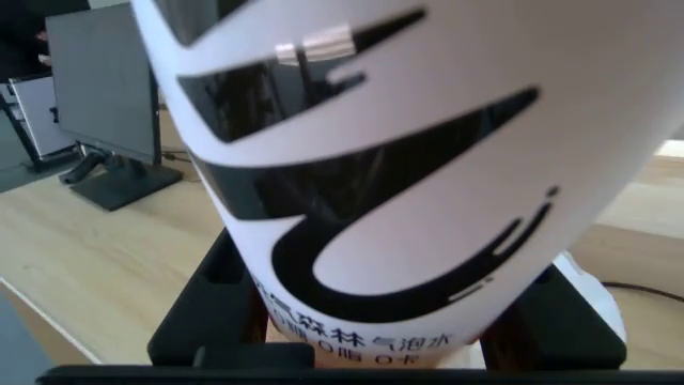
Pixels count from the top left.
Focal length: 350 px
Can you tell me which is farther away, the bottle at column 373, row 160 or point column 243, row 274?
Point column 243, row 274.
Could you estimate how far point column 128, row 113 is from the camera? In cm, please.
65.9 cm.
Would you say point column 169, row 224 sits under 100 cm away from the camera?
Yes.
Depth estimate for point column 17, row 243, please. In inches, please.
25.0 in.
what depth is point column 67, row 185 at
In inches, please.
33.3 in.
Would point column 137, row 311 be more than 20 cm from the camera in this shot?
Yes.
